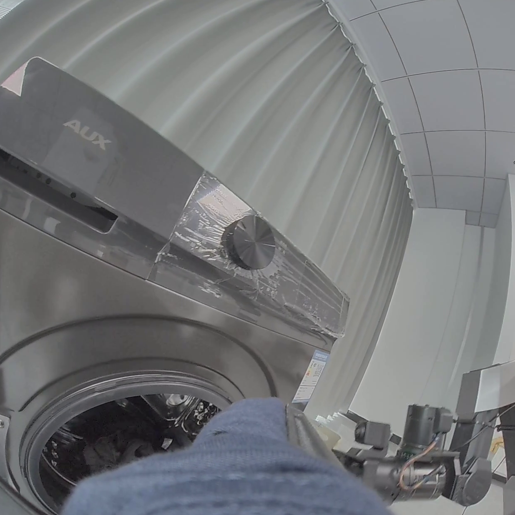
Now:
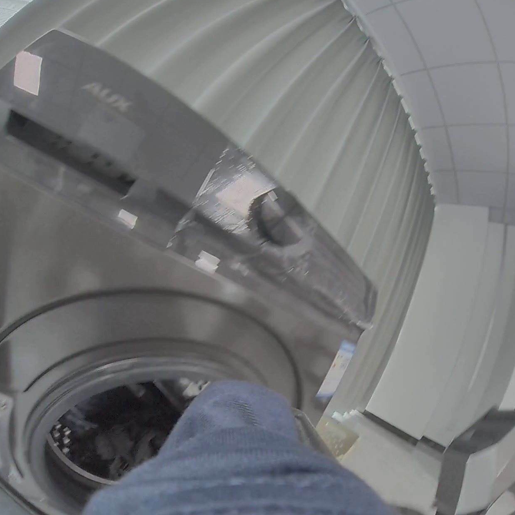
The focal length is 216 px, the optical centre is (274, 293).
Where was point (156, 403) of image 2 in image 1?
[140, 415]
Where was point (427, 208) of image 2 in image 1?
[405, 212]
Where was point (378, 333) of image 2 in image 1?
[357, 337]
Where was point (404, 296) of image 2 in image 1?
[382, 299]
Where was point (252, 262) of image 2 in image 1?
[225, 285]
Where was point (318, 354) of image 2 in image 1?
[291, 364]
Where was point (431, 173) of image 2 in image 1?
[409, 178]
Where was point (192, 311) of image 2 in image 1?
[172, 332]
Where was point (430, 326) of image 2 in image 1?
[408, 327]
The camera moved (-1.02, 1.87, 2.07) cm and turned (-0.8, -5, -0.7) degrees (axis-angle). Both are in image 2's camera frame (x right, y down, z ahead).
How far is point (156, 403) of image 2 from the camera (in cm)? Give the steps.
Same point in image 1: (140, 415)
Lens distortion: too large to triangulate
Depth ≈ 44.7 cm
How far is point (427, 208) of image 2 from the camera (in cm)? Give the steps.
Same point in image 1: (405, 212)
Lens distortion: too large to triangulate
Depth ≈ 220.0 cm
